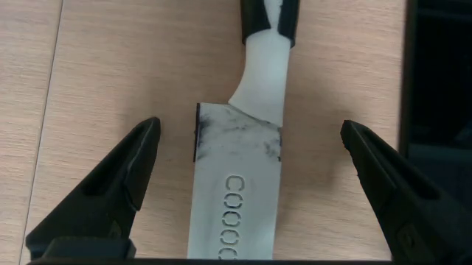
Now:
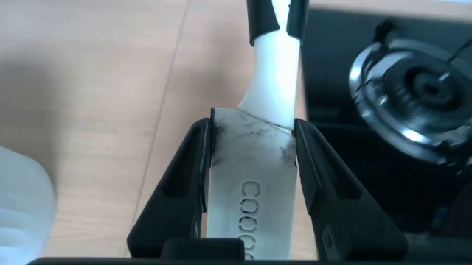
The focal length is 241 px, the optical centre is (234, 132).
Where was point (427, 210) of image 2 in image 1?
out of view
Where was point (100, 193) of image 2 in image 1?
out of view
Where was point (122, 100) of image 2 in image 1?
out of view
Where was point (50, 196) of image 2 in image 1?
out of view
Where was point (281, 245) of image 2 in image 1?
moved
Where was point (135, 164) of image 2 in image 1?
[39, 37]
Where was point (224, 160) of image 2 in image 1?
moved
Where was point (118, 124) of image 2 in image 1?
out of view
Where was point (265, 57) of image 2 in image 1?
moved
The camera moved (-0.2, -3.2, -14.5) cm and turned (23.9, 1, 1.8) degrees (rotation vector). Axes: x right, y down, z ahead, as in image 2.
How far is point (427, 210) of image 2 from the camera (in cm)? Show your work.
In image 1: out of view, so can't triangulate
Estimated depth ≈ 29.4 cm
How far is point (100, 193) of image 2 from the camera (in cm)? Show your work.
In image 1: out of view, so can't triangulate
Estimated depth ≈ 28.9 cm
